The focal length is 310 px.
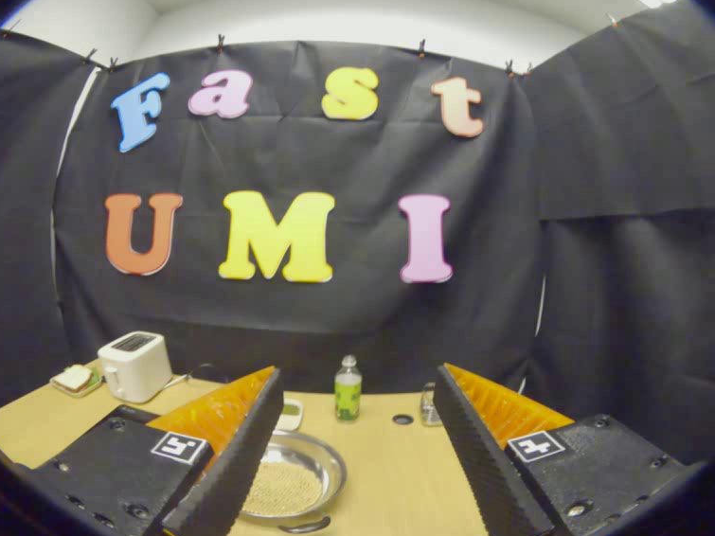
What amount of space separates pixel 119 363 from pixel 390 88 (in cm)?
133.1

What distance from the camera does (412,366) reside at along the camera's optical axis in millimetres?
960

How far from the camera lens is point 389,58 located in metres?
0.977

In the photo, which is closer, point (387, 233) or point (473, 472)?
point (473, 472)

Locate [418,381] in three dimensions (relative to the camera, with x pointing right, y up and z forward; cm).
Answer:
(20.5, -43.7, 95.9)

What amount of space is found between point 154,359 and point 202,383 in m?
0.186

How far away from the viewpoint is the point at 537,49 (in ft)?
4.192

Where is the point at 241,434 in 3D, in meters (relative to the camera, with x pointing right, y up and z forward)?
(-0.038, -0.064, 0.083)

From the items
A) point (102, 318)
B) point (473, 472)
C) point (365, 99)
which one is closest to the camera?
point (473, 472)

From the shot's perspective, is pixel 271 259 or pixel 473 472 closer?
pixel 473 472

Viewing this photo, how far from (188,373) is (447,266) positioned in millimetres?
938

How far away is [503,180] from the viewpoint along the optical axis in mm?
977

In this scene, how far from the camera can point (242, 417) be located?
3.77 inches

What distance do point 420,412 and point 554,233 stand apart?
0.776 meters

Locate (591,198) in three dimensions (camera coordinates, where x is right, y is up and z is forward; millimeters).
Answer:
(723, 231, 716)

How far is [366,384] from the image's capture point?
3.105ft

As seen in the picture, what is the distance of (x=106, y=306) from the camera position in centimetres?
76.8

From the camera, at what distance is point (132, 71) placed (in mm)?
777

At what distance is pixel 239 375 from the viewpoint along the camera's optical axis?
89.3cm

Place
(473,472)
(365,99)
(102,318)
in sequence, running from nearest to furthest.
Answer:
(473,472) → (102,318) → (365,99)

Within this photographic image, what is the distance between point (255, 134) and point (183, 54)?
0.675 m

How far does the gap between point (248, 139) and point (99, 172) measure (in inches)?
23.38
